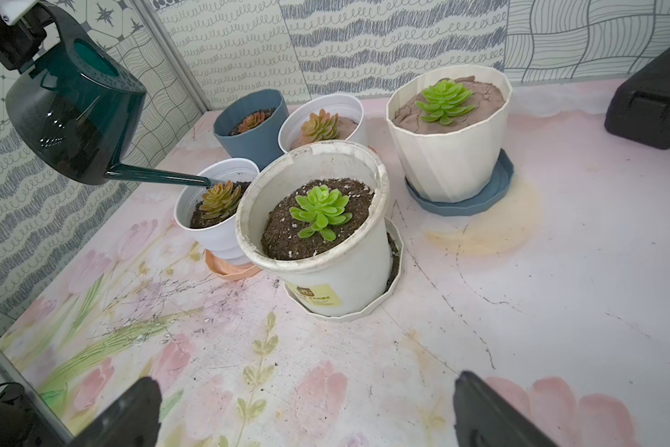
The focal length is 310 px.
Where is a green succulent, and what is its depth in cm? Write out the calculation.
Position in the image: (446, 95)
Endpoints: (426, 112), (466, 89)
Size in the image = √((466 - 426)² + (112 - 89)²) = 46 px
True size ≈ 5.3 cm
Distance = focal length × true size / size in the image = 310 × 5.3 / 46 = 35.7 cm
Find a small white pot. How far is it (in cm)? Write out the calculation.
Position in the image: (449, 162)
Endpoints: (437, 69), (478, 192)
Size in the image = √((478 - 437)² + (192 - 69)²) = 130 px
True size ≈ 16.4 cm
Distance = focal length × true size / size in the image = 310 × 16.4 / 130 = 39.1 cm
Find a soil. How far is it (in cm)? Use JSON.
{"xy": [283, 245], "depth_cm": 33.8}
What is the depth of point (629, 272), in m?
0.303
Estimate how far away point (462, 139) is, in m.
0.329
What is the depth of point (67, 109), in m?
0.400
